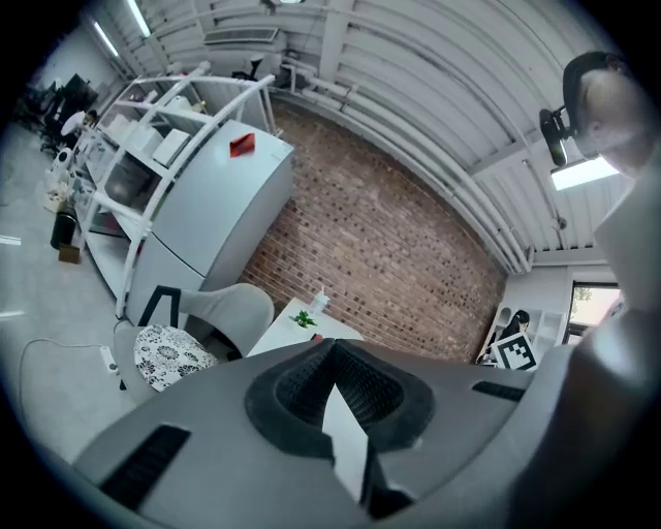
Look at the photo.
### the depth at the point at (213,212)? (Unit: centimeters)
about 66.8 centimeters

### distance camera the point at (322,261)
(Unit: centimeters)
about 136.4 centimeters

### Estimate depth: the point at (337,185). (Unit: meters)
about 1.407 meters

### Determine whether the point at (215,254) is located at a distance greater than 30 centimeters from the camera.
yep

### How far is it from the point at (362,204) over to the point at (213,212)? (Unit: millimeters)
about 1227 millimeters

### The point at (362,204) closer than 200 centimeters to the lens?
yep

